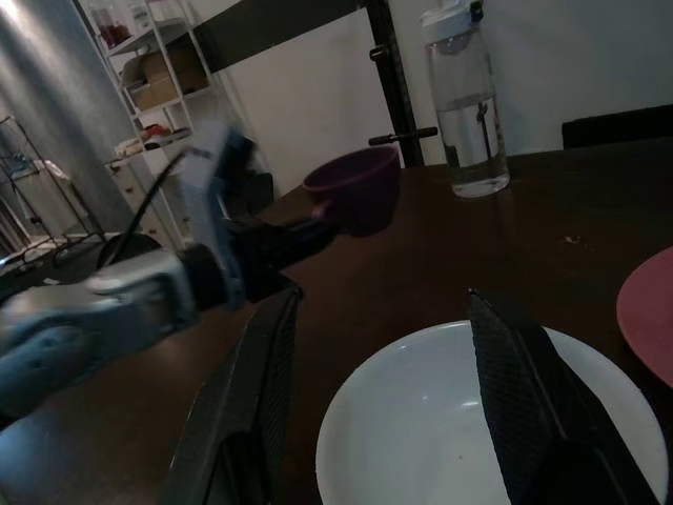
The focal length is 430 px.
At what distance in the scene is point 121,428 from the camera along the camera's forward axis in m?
0.349

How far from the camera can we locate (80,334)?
0.240 m

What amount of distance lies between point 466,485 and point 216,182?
22.4 cm

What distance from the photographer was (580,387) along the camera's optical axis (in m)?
0.072

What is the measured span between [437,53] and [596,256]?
260 mm

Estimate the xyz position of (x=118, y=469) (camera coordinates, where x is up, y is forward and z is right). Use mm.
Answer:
(-164, 314, -159)

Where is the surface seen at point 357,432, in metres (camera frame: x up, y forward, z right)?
(-0.101, 0.232, 0.012)

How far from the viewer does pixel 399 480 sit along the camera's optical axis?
0.215 metres

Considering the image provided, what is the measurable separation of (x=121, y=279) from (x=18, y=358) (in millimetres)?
65

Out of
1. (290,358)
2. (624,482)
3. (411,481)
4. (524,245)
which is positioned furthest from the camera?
(524,245)

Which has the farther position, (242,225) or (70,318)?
(242,225)

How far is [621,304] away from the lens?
0.879 ft

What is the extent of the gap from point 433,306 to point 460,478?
16.1 cm

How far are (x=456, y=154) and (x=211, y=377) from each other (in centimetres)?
48.0

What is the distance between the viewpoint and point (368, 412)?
0.781 feet

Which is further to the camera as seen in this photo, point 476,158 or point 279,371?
point 476,158

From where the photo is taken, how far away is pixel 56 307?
23.6cm

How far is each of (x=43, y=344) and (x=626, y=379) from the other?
0.296 meters

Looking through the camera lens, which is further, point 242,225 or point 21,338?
point 242,225

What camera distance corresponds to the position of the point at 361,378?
0.247 m

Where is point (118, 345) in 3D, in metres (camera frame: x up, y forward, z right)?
(-0.059, 0.259, -0.132)

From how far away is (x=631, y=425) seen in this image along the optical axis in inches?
7.28

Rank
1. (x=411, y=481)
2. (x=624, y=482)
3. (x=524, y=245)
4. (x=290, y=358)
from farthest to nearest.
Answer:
1. (x=524, y=245)
2. (x=411, y=481)
3. (x=290, y=358)
4. (x=624, y=482)
